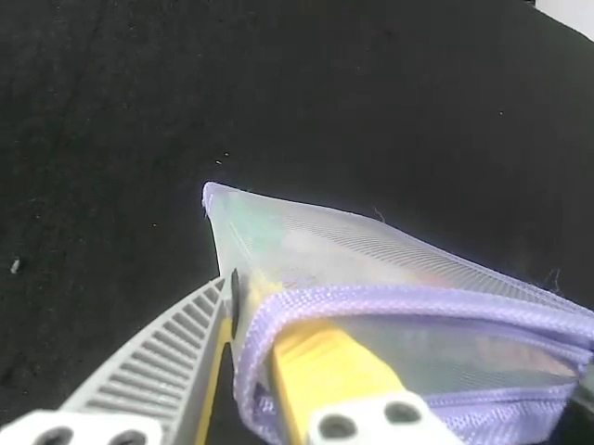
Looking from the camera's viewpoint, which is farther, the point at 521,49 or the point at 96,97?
the point at 521,49

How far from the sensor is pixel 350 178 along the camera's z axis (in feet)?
1.02

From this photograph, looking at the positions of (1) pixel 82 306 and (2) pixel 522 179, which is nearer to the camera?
(1) pixel 82 306

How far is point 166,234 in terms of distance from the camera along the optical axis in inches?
10.94

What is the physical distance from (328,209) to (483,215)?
0.443 ft

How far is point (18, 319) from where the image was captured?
25.4 cm

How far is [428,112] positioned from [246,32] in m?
0.15

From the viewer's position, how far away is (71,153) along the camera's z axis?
268 millimetres

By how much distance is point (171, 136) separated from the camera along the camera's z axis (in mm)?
284

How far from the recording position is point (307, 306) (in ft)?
0.33

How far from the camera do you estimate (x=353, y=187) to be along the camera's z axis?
31.2 cm

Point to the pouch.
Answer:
[371, 269]

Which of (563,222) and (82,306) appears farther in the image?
(563,222)

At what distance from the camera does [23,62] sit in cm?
26.5

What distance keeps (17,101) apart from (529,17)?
0.40m

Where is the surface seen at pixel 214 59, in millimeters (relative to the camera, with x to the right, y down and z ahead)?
(-51, -110, 295)

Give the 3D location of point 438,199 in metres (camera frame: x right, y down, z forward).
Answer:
(0.117, -0.014, 0.328)

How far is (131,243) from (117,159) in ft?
0.18
